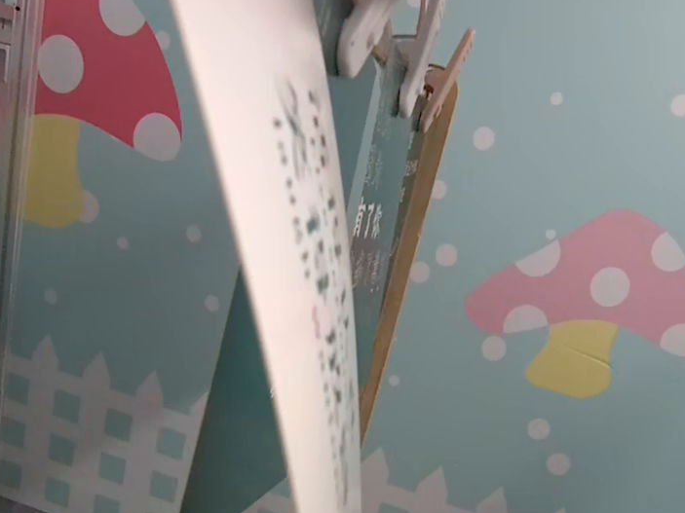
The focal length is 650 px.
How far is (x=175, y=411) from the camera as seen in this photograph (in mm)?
651

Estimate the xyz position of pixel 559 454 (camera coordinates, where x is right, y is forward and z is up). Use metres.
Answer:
(0.201, 0.591, -0.173)

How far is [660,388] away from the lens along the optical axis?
22.43 inches

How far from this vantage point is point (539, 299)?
578 mm

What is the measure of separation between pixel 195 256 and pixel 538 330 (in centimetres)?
32.3

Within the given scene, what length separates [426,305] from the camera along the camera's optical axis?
59.5cm

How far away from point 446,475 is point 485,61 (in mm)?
348

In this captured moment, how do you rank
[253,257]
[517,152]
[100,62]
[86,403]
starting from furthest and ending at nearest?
[86,403] > [100,62] > [517,152] > [253,257]

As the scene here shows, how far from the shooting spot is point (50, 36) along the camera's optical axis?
2.039ft

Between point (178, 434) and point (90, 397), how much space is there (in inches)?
3.99

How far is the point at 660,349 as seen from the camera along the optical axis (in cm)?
56.6

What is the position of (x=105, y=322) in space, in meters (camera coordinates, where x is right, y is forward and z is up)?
(-0.239, 0.651, -0.065)

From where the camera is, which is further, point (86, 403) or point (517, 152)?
point (86, 403)

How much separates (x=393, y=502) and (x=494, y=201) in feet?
0.941

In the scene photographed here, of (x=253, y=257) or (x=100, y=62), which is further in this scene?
(x=100, y=62)

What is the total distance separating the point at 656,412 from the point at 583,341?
89 millimetres

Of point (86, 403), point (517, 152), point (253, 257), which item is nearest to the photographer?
point (253, 257)

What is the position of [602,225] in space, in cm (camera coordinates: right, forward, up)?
(21.7, 56.2, 2.1)

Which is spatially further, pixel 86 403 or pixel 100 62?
pixel 86 403

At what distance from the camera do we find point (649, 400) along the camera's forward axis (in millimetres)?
573

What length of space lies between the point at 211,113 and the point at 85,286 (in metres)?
0.645

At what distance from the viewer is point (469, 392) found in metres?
0.599

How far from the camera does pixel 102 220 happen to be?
0.637m
